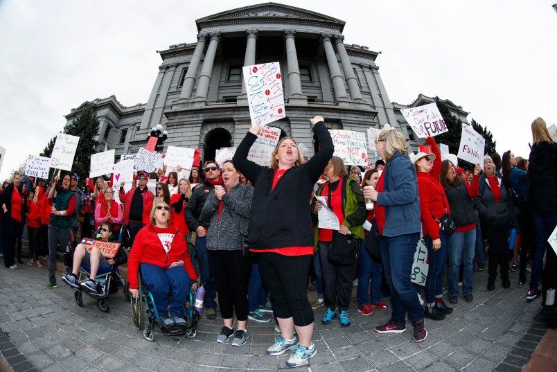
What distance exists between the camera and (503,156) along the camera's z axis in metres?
4.75

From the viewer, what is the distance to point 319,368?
8.25 feet

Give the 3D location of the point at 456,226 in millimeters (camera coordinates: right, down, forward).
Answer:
(2782, 629, 4086)

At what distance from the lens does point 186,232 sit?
204 inches

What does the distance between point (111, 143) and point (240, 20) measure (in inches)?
985

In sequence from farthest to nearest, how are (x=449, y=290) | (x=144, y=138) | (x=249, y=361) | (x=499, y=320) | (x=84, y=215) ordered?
(x=144, y=138), (x=84, y=215), (x=449, y=290), (x=499, y=320), (x=249, y=361)

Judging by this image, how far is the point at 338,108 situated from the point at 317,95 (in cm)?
620

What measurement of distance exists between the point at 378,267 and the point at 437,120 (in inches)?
176

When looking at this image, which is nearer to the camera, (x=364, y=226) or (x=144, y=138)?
(x=364, y=226)

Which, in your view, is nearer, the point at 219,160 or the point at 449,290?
the point at 449,290

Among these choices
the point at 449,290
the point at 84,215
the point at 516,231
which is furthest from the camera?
the point at 84,215

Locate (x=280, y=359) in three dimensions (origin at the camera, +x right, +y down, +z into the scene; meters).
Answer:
(0.02, 1.81, 2.71)

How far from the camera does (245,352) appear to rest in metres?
2.91

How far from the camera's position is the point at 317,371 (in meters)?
2.46

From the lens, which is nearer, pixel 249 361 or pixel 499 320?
pixel 249 361

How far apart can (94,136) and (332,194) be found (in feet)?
123

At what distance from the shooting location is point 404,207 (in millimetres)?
2977

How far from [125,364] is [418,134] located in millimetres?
6942

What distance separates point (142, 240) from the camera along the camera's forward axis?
3.67 metres

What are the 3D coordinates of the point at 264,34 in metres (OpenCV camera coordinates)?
(-1.34, -14.99, 25.91)

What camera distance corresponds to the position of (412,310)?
2.94 meters

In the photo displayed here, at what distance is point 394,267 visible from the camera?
2934 millimetres

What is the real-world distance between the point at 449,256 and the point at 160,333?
177 inches
